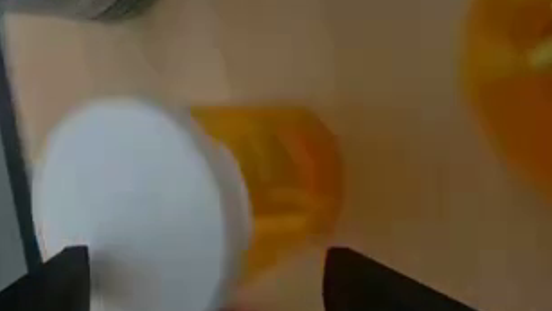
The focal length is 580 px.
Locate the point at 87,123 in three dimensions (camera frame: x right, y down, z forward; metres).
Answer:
(-0.033, -0.006, 0.098)

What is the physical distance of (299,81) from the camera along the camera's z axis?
6.05 inches

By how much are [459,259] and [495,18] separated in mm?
54

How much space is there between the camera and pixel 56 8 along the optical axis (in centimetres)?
14.3

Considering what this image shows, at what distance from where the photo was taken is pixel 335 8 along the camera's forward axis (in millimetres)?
148

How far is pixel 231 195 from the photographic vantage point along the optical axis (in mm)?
91

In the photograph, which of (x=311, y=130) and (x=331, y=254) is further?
(x=311, y=130)

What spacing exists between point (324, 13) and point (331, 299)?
0.241 feet

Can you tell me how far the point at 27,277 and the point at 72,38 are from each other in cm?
12.1

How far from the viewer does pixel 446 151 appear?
0.141 m

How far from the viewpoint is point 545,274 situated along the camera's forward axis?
0.136 meters

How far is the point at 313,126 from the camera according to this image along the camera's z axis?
149mm

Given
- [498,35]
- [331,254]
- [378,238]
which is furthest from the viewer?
[378,238]

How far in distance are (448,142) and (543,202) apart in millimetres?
23

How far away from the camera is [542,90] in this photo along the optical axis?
0.419ft

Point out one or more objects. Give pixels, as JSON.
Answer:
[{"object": "orange bottle", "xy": [261, 195]}]

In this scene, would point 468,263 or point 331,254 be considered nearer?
point 331,254

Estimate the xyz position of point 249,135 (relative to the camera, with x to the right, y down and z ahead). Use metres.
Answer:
(-0.006, -0.004, 0.124)
